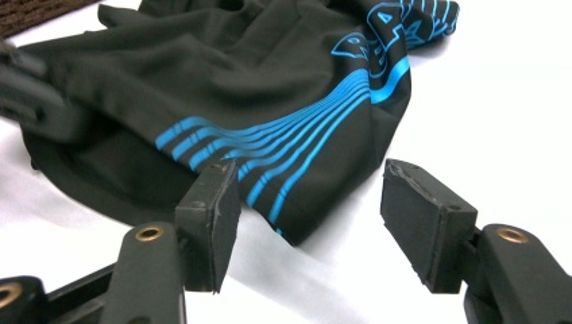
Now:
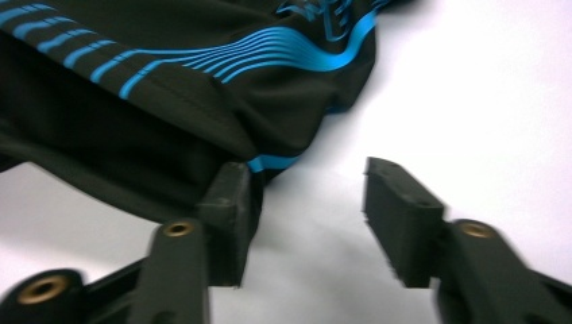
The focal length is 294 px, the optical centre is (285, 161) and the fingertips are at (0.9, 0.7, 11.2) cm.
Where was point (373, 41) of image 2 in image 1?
[408, 80]
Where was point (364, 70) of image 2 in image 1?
[402, 106]
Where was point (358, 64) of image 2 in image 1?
[396, 99]
